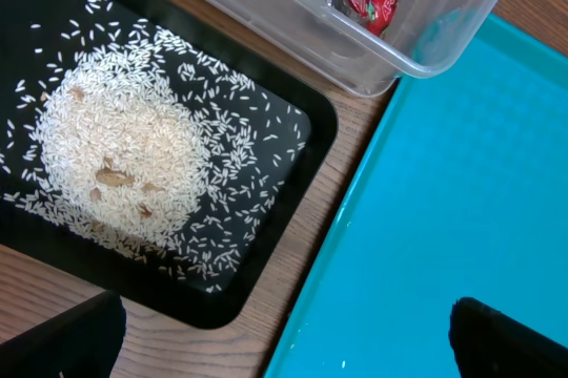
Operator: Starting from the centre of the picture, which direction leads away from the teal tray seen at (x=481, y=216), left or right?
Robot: left
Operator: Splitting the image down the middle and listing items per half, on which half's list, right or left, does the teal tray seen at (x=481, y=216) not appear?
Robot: left
